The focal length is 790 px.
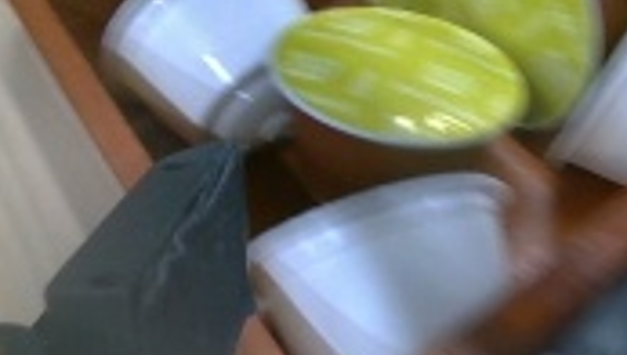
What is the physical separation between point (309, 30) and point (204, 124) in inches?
1.29

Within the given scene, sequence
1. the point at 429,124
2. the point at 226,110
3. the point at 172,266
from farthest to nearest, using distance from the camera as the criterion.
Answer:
the point at 226,110 → the point at 429,124 → the point at 172,266

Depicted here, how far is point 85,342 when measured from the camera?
7.0 cm

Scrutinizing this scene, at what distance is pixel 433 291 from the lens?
127mm

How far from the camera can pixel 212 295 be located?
8.7 centimetres

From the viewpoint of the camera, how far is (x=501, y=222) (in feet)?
0.453

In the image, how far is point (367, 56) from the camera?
16.2 centimetres

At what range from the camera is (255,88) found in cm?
17.4

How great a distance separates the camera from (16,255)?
0.681ft

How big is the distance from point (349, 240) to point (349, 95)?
3.7 cm

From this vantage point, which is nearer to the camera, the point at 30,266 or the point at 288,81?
the point at 288,81

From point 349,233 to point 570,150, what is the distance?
2.07 inches

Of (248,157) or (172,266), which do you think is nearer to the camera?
(172,266)

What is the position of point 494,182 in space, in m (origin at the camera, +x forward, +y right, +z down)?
(0.139, 0.033, 0.001)

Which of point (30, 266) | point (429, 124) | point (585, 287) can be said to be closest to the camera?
point (585, 287)

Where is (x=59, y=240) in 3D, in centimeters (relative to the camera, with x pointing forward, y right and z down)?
(20.6, -6.2, 1.6)

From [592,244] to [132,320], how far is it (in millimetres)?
74

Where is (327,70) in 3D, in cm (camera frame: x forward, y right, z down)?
(16.0, 0.3, -2.2)

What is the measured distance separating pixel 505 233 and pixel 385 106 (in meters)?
0.034

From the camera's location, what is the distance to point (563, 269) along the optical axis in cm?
11.5

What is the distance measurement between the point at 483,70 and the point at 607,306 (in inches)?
2.60

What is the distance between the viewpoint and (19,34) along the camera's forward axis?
0.839 ft

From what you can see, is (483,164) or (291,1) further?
(291,1)
